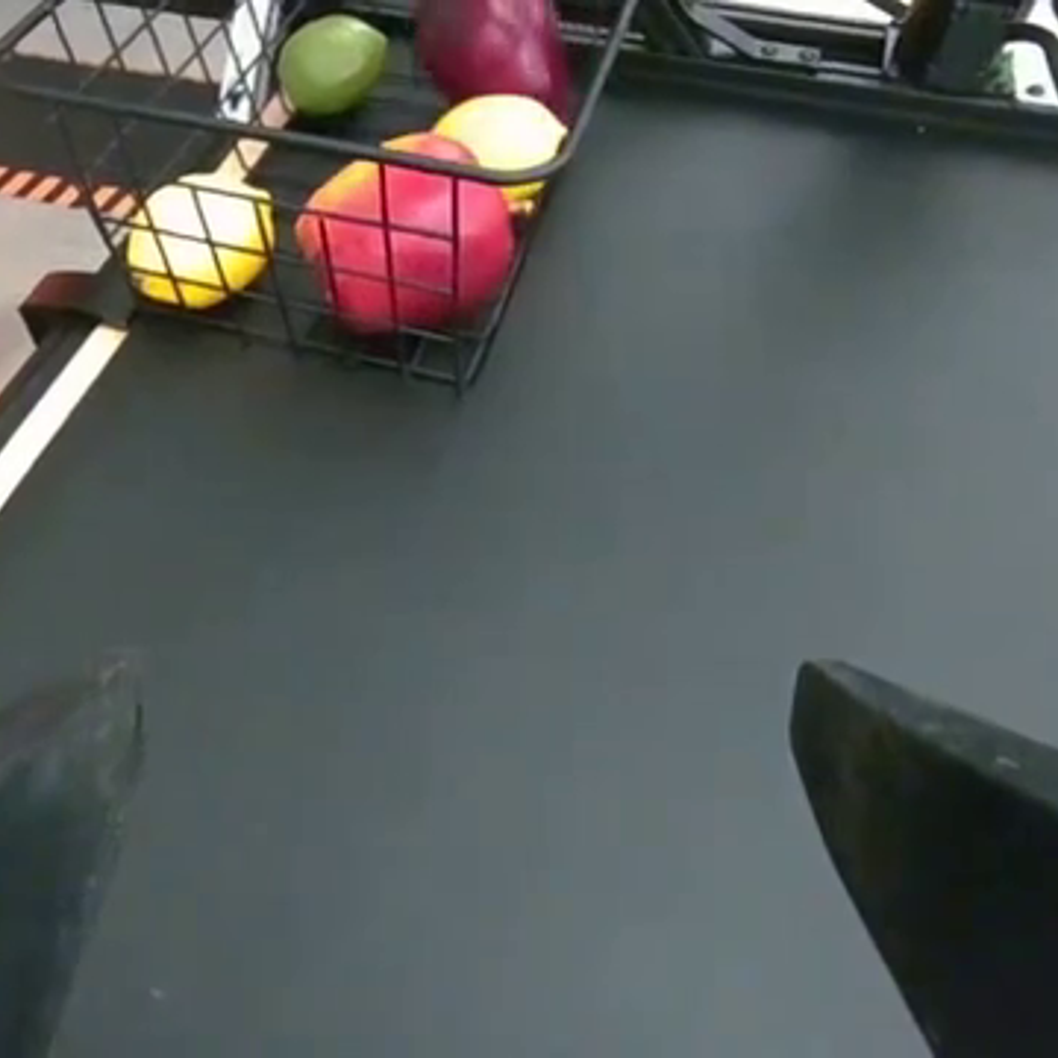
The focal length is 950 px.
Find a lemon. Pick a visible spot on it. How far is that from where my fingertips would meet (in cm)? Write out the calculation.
Where the fingertips would meet: pixel (485, 696), depth ≈ 10.9 cm
Lemon: pixel (198, 248), depth ≈ 41.8 cm
Forward = object depth - fingertip depth = 41.8 - 10.9 = 30.9 cm
Right of the fingertips ≈ -9.7 cm
Down from the fingertips ≈ -14.5 cm
Total distance = sqrt(forward^2 + right^2 + down^2) = sqrt(30.9^2 + (-9.7)^2 + (-14.5)^2) = 35.5 cm
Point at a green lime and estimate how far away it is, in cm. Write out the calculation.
Location: (336, 45)
Opposite edges: (277, 64), (383, 64)
Size in pixels = 383 - 277 = 106 px
True size ≈ 5.7 cm
Distance = focal length * true size / size in pixels = 950 * 5.7 / 106 = 51.1 cm
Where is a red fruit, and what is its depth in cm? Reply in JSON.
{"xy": [401, 230], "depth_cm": 35.6}
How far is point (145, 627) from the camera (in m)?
0.350
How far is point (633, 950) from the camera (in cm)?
27.9
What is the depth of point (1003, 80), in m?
0.491
